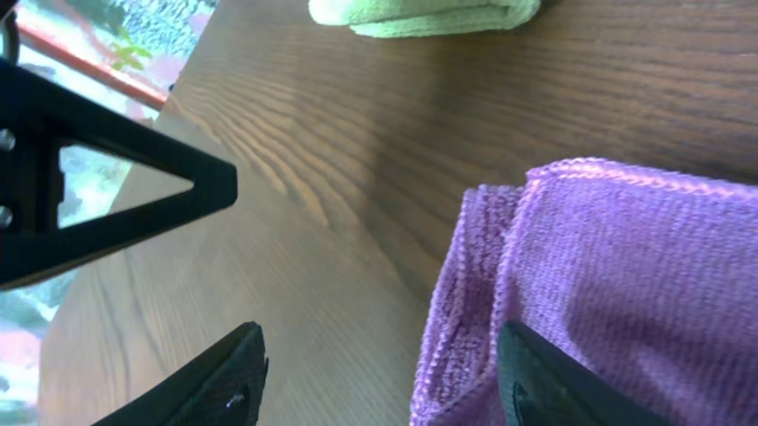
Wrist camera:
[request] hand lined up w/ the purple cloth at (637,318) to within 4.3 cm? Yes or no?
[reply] no
